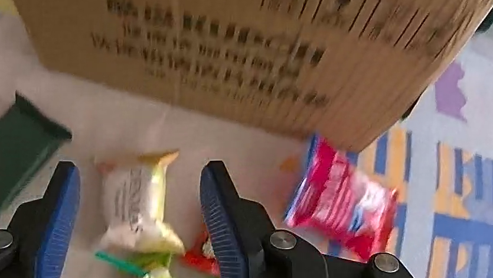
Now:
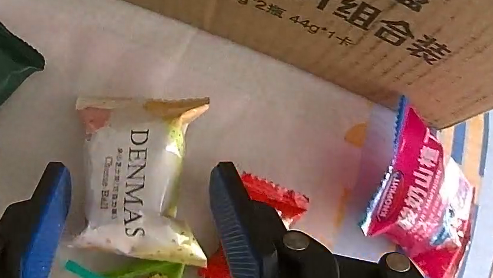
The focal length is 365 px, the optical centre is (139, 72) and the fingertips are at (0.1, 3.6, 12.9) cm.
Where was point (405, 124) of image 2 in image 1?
[317, 151]
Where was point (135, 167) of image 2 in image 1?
[134, 190]
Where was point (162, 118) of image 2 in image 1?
[149, 163]
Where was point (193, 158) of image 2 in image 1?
[173, 183]
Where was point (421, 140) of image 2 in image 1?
[331, 159]
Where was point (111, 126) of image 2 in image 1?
[117, 170]
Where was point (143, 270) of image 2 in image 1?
[146, 259]
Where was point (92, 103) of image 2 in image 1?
[105, 160]
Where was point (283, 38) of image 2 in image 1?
[225, 106]
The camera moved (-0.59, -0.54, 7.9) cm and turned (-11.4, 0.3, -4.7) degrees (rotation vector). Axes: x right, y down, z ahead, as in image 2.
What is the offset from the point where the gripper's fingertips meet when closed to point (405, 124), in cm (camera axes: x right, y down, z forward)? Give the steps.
In image 1: (317, 151)
Lens distortion: too large to triangulate
Depth by eye ≈ 11.3 cm
Right of the camera ≈ 10.3 cm
Down from the camera ≈ 2.0 cm
From the fingertips = (right, down, depth) − fingertips = (10.3, 2.0, 11.3) − (0.1, 3.6, 12.9) = (10.2, -1.6, -1.6) cm
Between the fingers? no
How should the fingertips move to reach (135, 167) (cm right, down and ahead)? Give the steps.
In image 1: (134, 190)
Lens distortion: too large to triangulate
Depth by eye ≈ 10.9 cm
Right of the camera = (x − centre x) × depth / focal length = (135 − 139) × 10.9 / 365 = -0.1 cm
Down from the camera = (y − centre y) × depth / focal length = (167 − 72) × 10.9 / 365 = 2.8 cm
From the fingertips = (right, down, depth) − fingertips = (-0.1, 2.8, 10.9) − (0.1, 3.6, 12.9) = (-0.2, -0.8, -2.0) cm
Between the fingers? maybe
